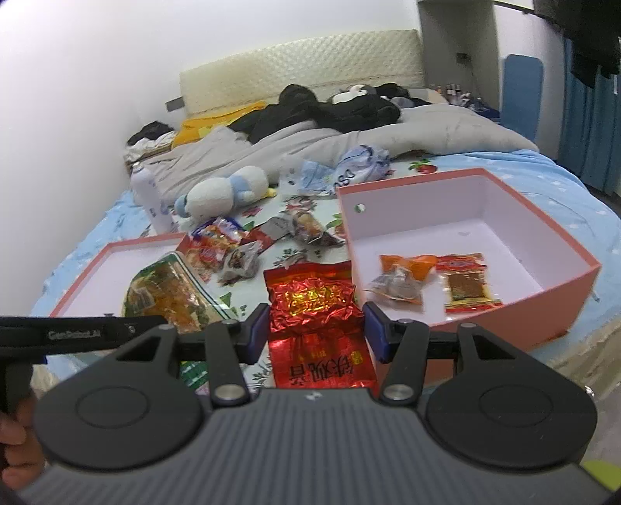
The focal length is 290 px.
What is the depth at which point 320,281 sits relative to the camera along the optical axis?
0.154m

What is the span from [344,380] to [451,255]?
423mm

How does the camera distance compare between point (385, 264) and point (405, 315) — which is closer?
point (405, 315)

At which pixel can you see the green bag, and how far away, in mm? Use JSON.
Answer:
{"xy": [163, 288], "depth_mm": 206}

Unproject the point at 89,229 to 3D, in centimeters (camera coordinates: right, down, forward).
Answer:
(-139.4, -6.4, 137.2)

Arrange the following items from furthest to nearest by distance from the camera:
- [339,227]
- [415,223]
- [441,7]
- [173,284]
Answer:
[441,7], [339,227], [415,223], [173,284]

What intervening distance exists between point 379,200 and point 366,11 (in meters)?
1.936

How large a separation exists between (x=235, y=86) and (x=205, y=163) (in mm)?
1149

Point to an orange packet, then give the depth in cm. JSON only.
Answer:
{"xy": [409, 264], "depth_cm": 42.7}

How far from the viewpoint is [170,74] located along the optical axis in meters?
1.805

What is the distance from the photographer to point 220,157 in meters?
1.047

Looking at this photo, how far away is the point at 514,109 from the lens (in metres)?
1.392

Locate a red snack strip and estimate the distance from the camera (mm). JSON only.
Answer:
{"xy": [465, 284], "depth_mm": 410}

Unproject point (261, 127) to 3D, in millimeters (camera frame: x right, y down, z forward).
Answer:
(-225, -465, 1117)

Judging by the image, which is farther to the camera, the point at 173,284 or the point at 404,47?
the point at 404,47

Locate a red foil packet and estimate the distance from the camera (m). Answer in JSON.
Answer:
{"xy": [314, 307], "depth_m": 0.142}

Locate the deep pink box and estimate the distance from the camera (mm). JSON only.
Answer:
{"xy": [551, 241], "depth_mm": 319}

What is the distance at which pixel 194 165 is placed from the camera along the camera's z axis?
106.6 centimetres

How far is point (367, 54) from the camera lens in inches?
68.00

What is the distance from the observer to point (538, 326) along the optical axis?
0.246m

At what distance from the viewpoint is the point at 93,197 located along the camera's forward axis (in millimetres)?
1419

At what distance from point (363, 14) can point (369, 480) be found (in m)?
2.331
